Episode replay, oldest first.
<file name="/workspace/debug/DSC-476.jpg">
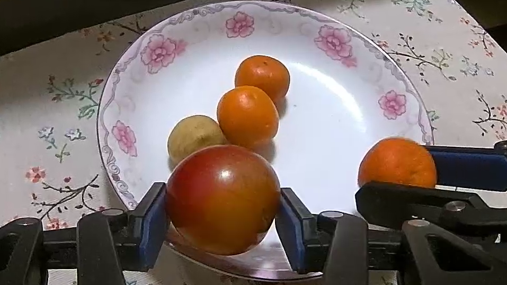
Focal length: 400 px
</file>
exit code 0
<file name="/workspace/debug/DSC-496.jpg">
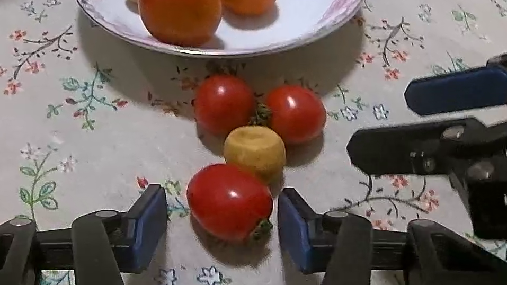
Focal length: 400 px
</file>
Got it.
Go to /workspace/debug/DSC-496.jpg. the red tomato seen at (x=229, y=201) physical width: 0.03m
